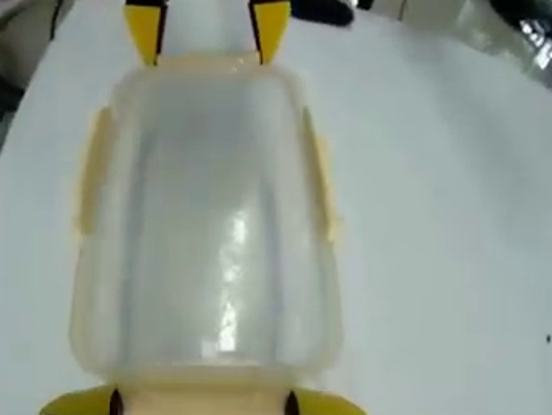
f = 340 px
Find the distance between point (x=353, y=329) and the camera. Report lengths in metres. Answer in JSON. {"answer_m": 0.232}
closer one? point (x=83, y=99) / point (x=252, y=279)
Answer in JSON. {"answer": "point (x=252, y=279)"}
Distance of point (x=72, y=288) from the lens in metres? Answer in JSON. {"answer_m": 0.203}
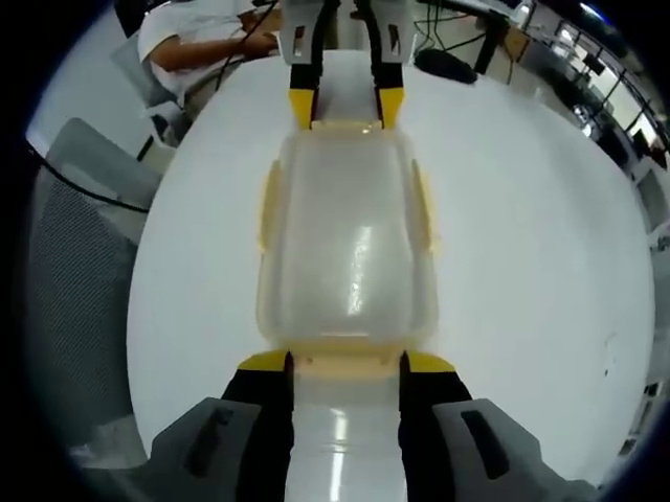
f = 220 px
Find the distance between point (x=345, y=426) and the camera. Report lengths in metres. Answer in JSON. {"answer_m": 0.114}
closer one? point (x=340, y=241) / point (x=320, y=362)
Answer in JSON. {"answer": "point (x=320, y=362)"}
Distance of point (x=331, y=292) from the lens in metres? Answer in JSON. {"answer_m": 0.140}
